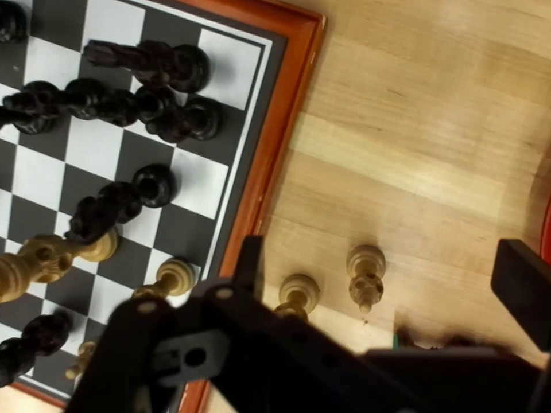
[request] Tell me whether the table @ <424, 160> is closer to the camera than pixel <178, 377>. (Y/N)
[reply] N
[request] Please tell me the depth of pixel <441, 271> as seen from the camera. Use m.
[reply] approx. 0.289 metres
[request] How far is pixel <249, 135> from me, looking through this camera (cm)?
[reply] approx. 28.0 centimetres
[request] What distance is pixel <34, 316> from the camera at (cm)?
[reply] approx. 36.0 centimetres
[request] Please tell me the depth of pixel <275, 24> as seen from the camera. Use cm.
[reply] approx. 26.1 centimetres
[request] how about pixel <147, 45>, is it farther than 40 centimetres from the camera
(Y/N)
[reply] N
